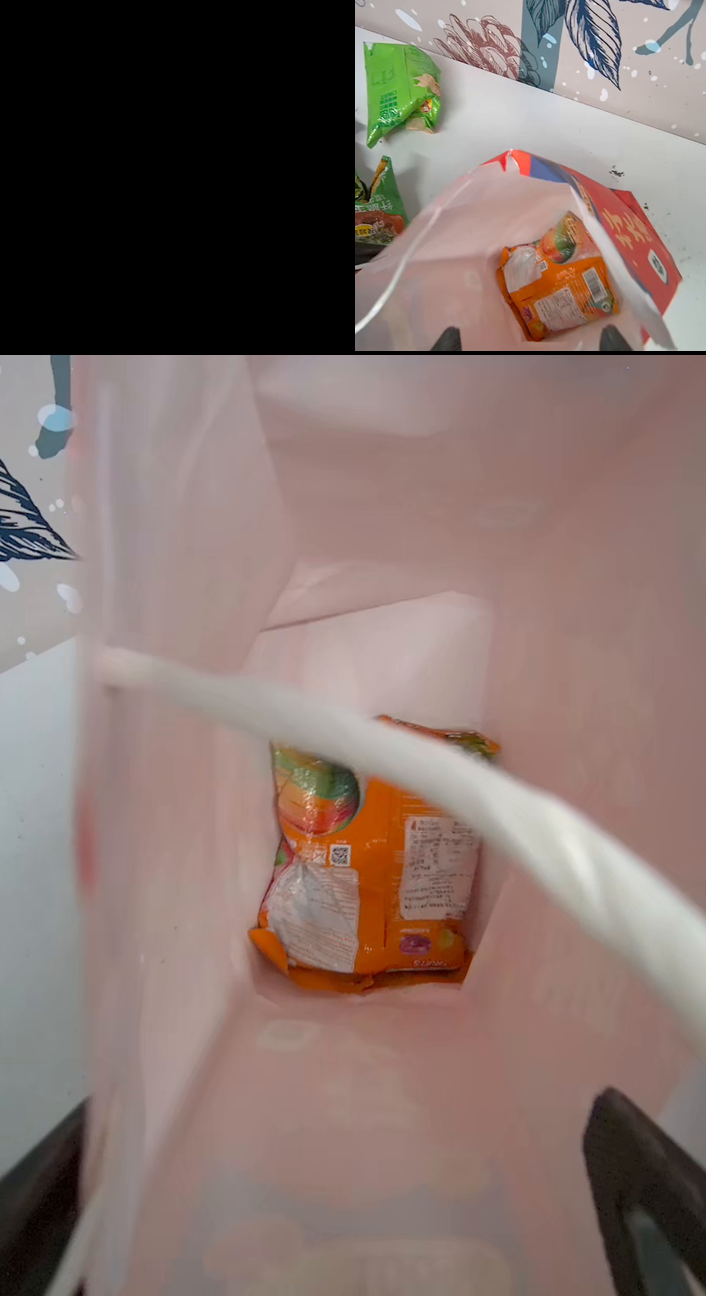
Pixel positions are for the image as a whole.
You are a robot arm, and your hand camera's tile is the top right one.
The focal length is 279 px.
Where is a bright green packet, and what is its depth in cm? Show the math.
Pixel: (398, 91)
Edge pixels: (368, 95), (439, 92)
Size in the image = sqrt((439 - 368)**2 + (95 - 92)**2) = 71 px
Real size ~ 13.0 cm
Depth = focal length * real size / size in the image = 279 * 13.0 / 71 = 51.1 cm
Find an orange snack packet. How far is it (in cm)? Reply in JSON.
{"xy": [561, 288], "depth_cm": 35.5}
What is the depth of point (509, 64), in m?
0.640
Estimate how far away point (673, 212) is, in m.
0.507
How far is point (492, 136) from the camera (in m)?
0.562
